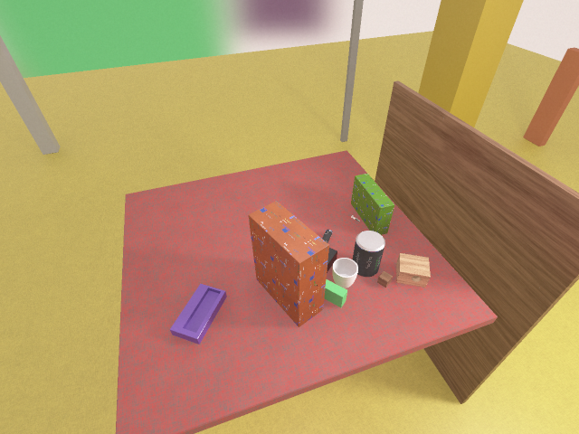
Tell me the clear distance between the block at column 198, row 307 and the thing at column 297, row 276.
90 mm.
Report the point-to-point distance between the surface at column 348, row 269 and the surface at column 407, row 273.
149 mm.
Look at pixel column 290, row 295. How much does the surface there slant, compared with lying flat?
90°.
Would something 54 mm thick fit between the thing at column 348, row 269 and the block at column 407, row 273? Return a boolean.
True
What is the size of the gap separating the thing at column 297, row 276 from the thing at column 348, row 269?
69 mm.
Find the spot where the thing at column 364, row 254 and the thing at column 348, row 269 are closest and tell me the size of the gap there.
10 mm.
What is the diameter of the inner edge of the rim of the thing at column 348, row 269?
59 mm.
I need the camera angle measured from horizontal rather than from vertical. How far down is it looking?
42°.
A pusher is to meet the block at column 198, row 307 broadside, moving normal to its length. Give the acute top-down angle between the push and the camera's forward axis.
71°.
